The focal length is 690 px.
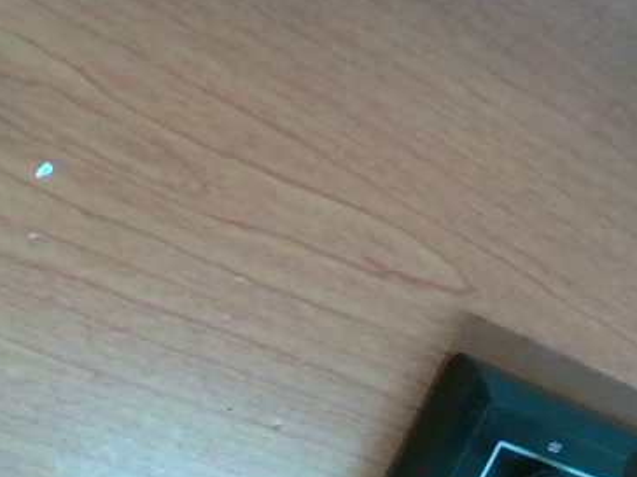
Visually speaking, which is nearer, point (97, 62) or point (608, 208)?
point (97, 62)

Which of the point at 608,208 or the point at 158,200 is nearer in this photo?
the point at 158,200

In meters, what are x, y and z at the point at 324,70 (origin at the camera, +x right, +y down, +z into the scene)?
(0.001, -0.039, 0.159)

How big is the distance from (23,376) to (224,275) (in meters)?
0.05

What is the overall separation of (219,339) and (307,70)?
0.220ft

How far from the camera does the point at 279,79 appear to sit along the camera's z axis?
0.515ft

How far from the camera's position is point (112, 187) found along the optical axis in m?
0.15

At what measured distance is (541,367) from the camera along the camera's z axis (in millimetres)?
192

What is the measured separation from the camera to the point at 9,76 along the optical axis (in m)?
0.14

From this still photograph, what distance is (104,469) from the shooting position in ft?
0.54

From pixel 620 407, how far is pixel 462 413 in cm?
6.1

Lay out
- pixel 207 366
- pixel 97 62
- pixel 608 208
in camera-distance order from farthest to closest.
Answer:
1. pixel 608 208
2. pixel 207 366
3. pixel 97 62

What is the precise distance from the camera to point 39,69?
0.468 feet

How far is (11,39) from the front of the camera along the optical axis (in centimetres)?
14.0

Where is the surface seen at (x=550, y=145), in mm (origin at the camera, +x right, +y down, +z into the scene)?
(60, -24, 179)

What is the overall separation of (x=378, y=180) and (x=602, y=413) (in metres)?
0.10

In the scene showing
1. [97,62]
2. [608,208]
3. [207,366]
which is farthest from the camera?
[608,208]

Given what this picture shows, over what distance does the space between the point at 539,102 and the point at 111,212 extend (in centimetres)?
10.9

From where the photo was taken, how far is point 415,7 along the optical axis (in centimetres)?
16.2

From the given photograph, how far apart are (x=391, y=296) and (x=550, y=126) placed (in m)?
0.06

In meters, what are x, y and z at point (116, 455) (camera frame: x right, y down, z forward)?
(-0.049, 0.053, 0.164)

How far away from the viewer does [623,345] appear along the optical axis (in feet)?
0.65

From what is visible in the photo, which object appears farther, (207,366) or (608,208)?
(608,208)
